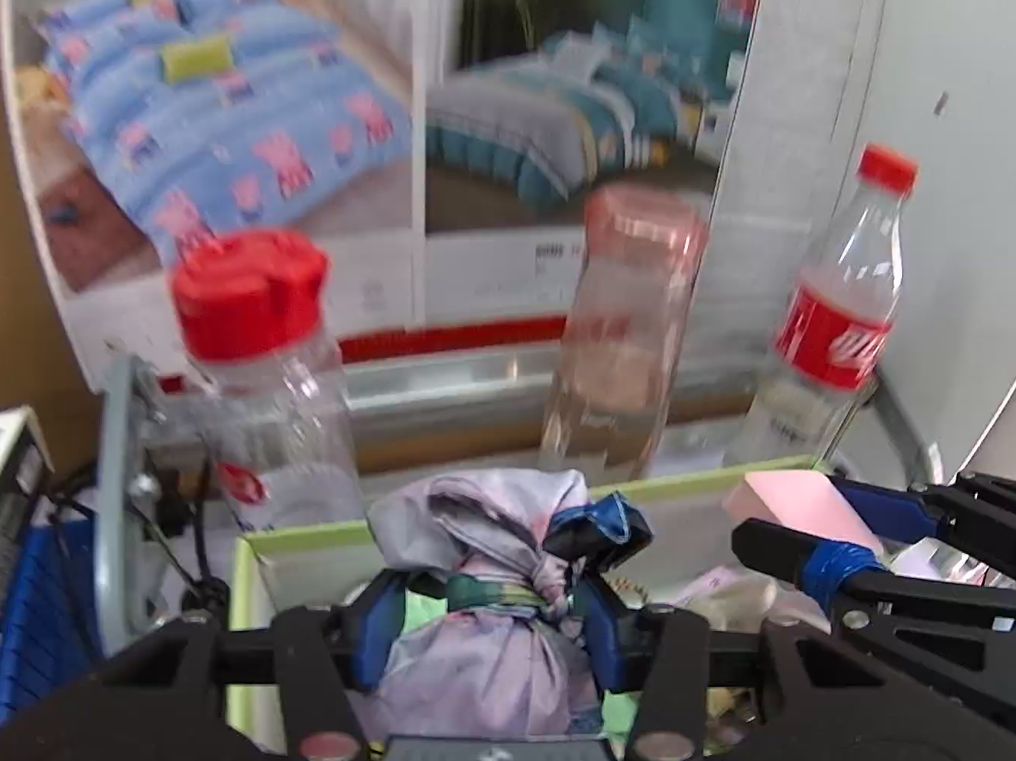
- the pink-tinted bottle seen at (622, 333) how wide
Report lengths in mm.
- 53 mm, roughly.
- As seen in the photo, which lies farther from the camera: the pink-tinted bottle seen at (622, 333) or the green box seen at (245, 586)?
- Looks like the pink-tinted bottle.
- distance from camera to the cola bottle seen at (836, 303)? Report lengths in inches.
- I'd estimate 9.5 in.
